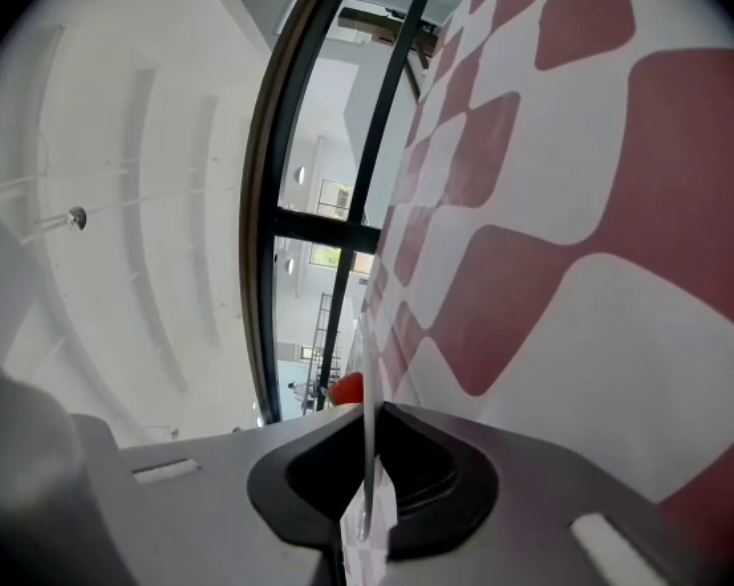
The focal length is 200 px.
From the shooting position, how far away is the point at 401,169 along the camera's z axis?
28.3 centimetres

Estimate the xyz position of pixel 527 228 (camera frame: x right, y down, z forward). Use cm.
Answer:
(7.0, -2.9, 7.1)

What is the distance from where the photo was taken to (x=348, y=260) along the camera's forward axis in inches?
17.80

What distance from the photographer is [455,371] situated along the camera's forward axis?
105mm

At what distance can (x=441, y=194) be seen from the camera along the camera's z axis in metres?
0.154

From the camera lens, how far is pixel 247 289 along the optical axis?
0.440 metres

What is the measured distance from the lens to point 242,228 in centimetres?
37.8

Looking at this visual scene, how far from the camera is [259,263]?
16.40 inches

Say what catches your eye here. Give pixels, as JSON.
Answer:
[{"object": "cloth", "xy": [591, 226]}]

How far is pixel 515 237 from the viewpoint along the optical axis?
3.07 inches

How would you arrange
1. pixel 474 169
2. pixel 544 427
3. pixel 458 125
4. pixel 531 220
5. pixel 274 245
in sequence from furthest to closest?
1. pixel 274 245
2. pixel 458 125
3. pixel 474 169
4. pixel 531 220
5. pixel 544 427

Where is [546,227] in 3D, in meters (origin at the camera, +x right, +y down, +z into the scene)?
(0.071, -0.027, 0.062)

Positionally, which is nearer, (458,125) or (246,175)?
(458,125)

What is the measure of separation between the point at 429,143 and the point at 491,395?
0.245 metres

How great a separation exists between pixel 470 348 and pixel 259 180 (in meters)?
0.433

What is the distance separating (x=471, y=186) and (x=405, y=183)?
0.160m

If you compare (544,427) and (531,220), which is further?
(531,220)

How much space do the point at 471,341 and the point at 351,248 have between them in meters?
0.365
